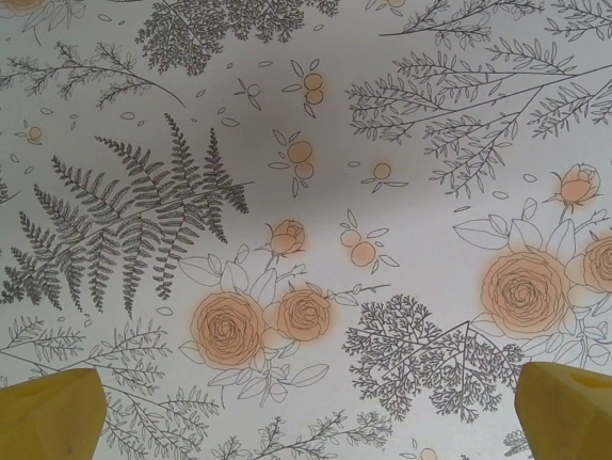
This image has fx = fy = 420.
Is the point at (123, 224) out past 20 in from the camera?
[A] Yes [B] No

[B] No

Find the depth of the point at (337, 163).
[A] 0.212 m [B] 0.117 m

[A] 0.212 m

